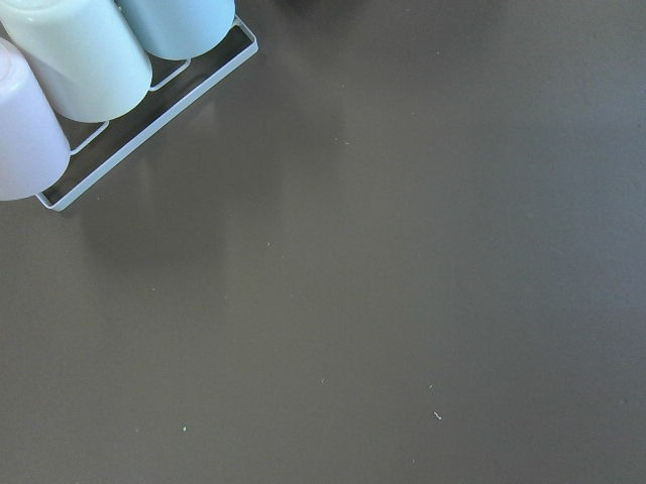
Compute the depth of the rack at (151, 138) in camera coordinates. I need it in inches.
16.4
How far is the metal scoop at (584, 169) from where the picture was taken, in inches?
Metal scoop not visible
